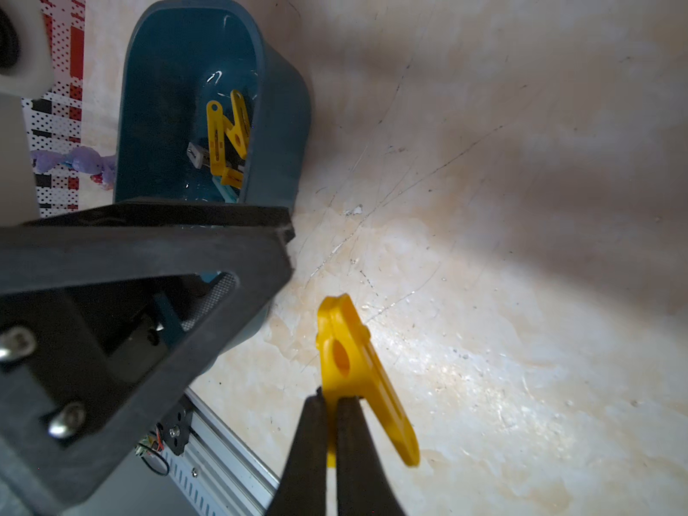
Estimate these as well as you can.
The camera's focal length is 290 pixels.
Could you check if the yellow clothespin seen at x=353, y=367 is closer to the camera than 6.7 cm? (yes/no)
no
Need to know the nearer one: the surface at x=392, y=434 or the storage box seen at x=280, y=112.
the surface at x=392, y=434
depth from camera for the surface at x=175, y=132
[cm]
26.7 cm
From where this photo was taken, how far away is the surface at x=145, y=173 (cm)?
25.8 cm
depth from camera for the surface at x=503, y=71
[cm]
15.9 cm
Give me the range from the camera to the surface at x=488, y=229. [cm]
16.9 cm
